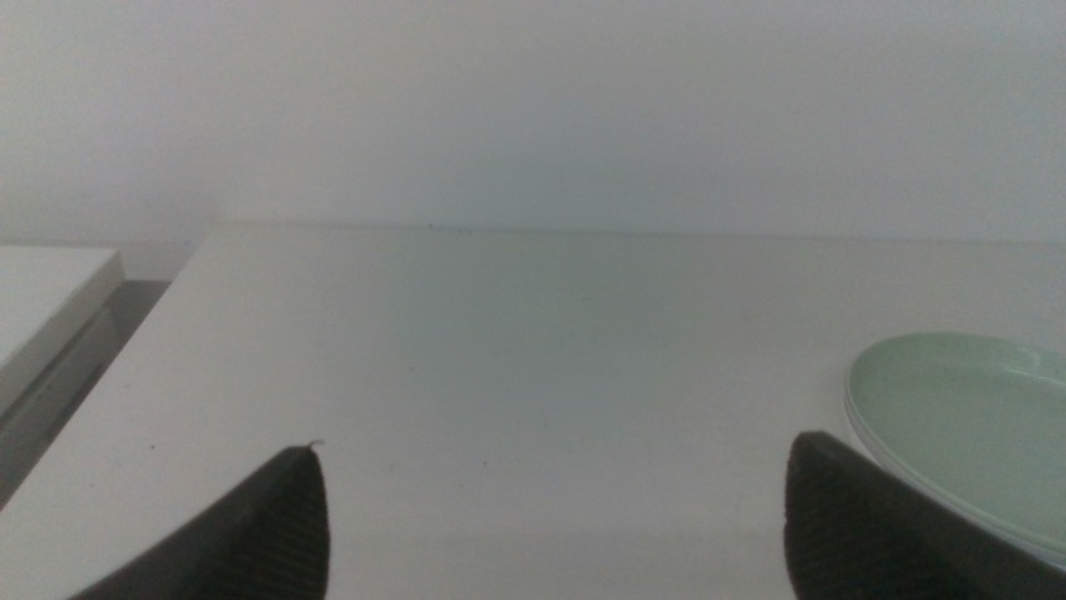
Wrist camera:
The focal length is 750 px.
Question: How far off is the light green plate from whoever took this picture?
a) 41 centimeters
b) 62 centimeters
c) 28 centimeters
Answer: a) 41 centimeters

